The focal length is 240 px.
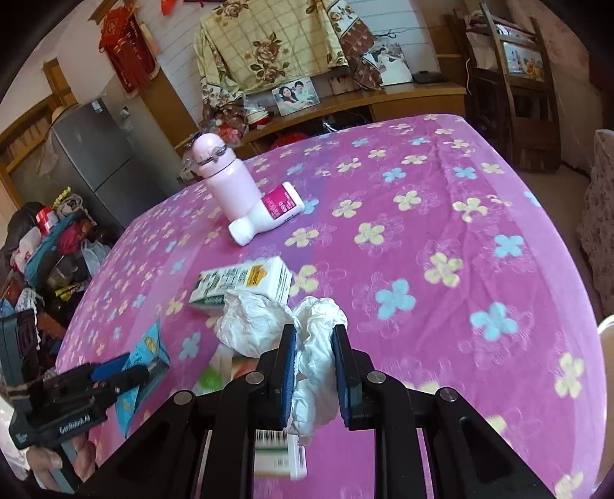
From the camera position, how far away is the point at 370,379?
77mm

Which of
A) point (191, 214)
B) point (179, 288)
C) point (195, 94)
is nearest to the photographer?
point (179, 288)

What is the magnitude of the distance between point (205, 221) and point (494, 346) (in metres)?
0.537

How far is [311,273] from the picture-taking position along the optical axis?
262 millimetres

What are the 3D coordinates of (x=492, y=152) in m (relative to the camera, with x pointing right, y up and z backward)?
(0.318, 0.210, -0.279)

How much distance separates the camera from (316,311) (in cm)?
12.3

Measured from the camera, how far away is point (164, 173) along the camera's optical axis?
72.32 inches

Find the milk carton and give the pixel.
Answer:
(246, 284)

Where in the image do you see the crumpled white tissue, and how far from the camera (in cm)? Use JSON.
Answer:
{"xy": [307, 346], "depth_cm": 10.9}

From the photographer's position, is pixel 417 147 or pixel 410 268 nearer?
pixel 410 268

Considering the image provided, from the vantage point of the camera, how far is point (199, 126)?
4.520 ft

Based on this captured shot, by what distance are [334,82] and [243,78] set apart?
57.5 cm

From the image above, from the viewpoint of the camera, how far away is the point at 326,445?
0.472 feet

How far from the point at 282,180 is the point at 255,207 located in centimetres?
16.8

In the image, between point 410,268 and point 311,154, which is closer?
point 410,268

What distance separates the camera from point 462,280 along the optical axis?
18.4 cm

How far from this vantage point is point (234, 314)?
5.15 inches

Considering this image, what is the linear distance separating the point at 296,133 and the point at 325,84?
1.322 ft

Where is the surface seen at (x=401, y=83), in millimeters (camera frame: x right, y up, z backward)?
(544, 1124, -994)
